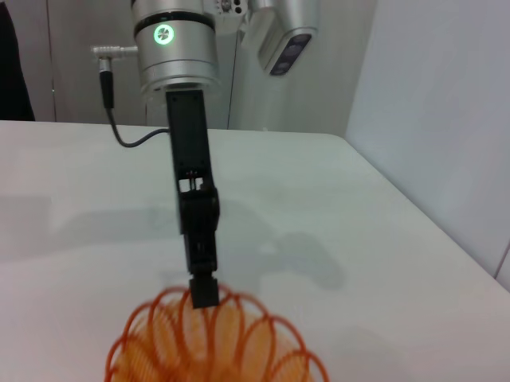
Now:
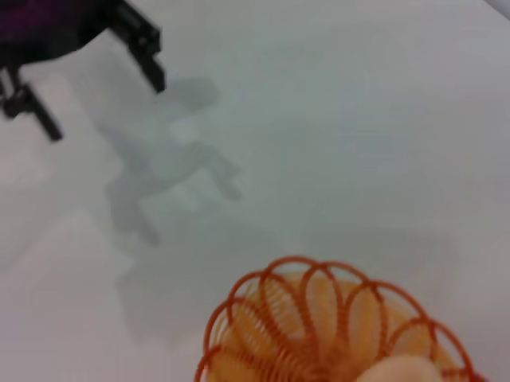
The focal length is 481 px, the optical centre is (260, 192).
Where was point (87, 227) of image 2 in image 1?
[26, 280]
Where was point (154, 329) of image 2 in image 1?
[68, 365]
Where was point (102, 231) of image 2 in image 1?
[38, 286]
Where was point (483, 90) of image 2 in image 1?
[375, 236]
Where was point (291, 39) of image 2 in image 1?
[232, 177]
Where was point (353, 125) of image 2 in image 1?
[271, 242]
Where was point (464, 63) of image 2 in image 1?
[363, 216]
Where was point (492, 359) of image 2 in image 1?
out of view
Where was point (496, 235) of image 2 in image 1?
[371, 335]
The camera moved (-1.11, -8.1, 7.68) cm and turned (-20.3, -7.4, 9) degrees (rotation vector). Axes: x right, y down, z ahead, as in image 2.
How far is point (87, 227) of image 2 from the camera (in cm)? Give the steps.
Same point in image 1: (26, 280)
Lens distortion: small
With the camera's turn undone = (26, 280) rotated by (20.3, 7.4, -9) degrees = (104, 137)
Disparity in y = 137 - 227 = -90 px
Pixels from centre = 137 - 192 = -55 px
Depth = (focal length * move down - pixels from centre * move ahead) / disparity = (481 * (-8.1) - (-55) * 7.68) / (-90) = (-3896.1 - (-422.4)) / (-90) = -3473.7 / (-90) = 38.6 cm
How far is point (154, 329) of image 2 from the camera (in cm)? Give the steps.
Same point in image 1: (68, 365)
Lens distortion: small
With the camera's turn undone = (68, 365) rotated by (20.3, 7.4, -9) degrees = (161, 205)
Disparity in y = 205 - 329 = -124 px
Pixels from centre = 205 - 192 = 13 px
Depth = (focal length * move down - pixels from centre * move ahead) / disparity = (481 * (-8.1) - 13 * 7.68) / (-124) = (-3896.1 - 99.84) / (-124) = -3995.94 / (-124) = 32.2 cm
